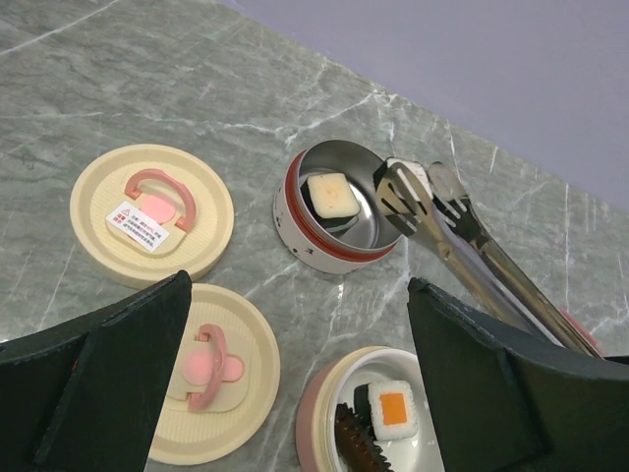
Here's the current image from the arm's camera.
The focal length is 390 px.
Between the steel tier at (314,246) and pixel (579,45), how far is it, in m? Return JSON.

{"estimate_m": 0.402}

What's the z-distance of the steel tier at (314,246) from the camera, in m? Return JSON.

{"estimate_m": 0.309}

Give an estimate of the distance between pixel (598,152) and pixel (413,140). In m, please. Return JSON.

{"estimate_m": 0.306}

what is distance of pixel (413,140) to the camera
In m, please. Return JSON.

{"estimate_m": 0.485}

